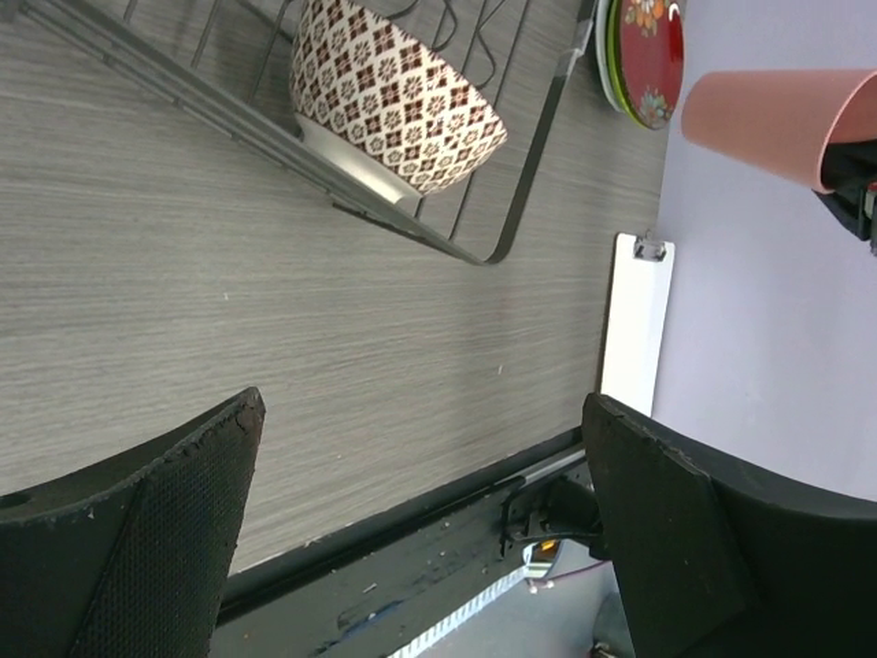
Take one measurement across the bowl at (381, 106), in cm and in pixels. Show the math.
True span ≈ 9.6 cm
Edges: (295, 46), (473, 169)
Apparent span = √((473 - 295)² + (169 - 46)²) = 216 px
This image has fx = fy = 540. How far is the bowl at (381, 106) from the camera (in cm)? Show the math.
Depth = focal length · true span / apparent span = 540 · 9.6 / 216 = 24.0 cm
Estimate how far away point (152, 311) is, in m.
0.269
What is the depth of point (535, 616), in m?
0.659
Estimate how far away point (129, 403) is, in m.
0.268
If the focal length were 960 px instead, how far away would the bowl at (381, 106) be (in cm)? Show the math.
Depth = focal length · true span / apparent span = 960 · 9.6 / 216 = 42.7 cm
